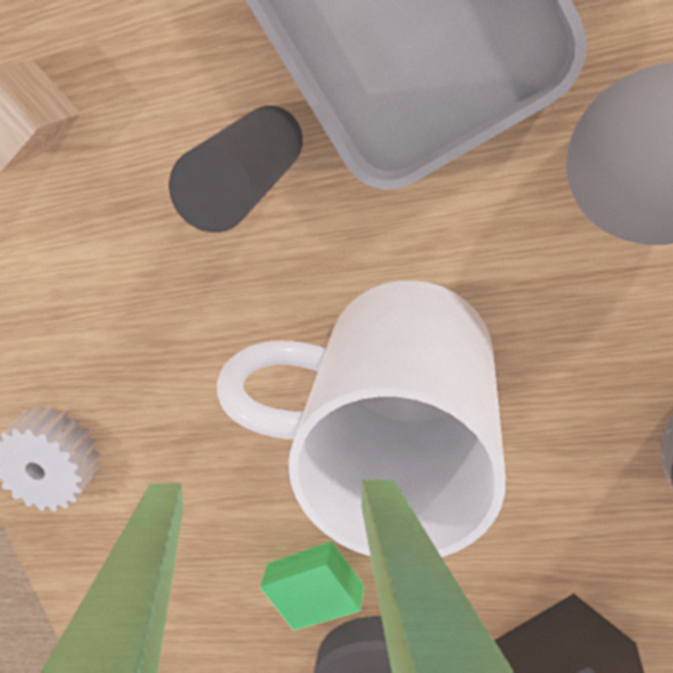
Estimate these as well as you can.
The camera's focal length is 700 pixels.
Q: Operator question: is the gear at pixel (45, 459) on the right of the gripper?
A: nope
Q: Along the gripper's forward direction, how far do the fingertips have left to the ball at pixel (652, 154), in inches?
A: roughly 3.4 in
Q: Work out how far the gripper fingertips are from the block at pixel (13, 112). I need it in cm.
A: roughly 19.4 cm
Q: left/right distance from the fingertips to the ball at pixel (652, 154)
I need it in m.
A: right: 0.111 m
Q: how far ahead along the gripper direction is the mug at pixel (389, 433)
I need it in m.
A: roughly 0.149 m
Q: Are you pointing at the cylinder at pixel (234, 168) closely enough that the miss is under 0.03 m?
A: nope
